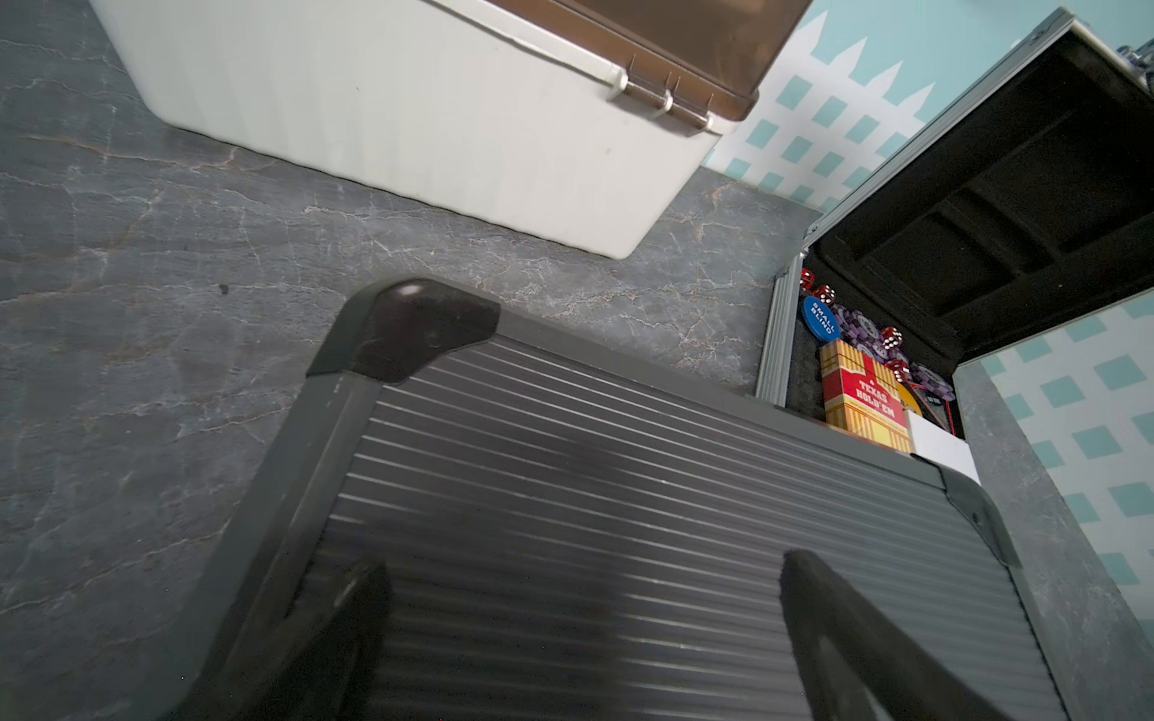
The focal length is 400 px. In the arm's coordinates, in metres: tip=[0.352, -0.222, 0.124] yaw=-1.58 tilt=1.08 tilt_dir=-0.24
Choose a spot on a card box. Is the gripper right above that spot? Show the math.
Card box: at (862, 399)
Going straight down, the gripper lands at: (547, 586)
Error right in the image ~ 0.278 m
Error up in the image ~ 0.133 m
Image right, in the arm's axes = (cos(yaw), sin(yaw)) = (cos(-1.58), sin(-1.58)) = (-0.009, -1.000)
Image up, in the arm's axes = (-sin(yaw), cos(yaw)) = (1.000, -0.009)
Move = error right * image right + error up * image up = 0.278 * (-0.009, -1.000) + 0.133 * (1.000, -0.009) = (0.130, -0.279) m
Target = tip + move = (0.352, -0.222) + (0.130, -0.279) = (0.482, -0.501) m
Distance to move = sqrt(0.130**2 + (-0.279)**2) = 0.308 m
Lined up (within 0.02 m)? 0.308 >= 0.02, so no
